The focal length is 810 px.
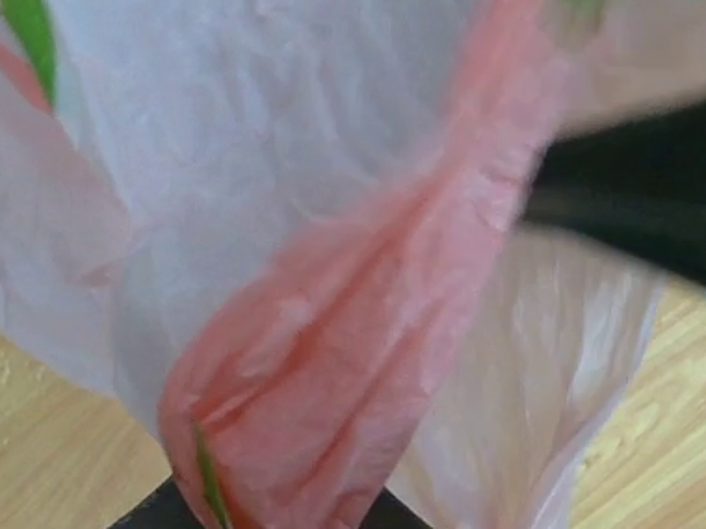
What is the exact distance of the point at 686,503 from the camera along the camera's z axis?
1.036 feet

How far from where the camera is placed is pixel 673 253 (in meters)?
0.146

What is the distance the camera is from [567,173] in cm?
13.0

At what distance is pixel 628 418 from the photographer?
31.5 centimetres

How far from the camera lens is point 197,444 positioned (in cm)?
9.2

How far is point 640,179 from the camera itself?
11.6 centimetres

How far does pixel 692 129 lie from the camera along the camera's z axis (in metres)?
0.110
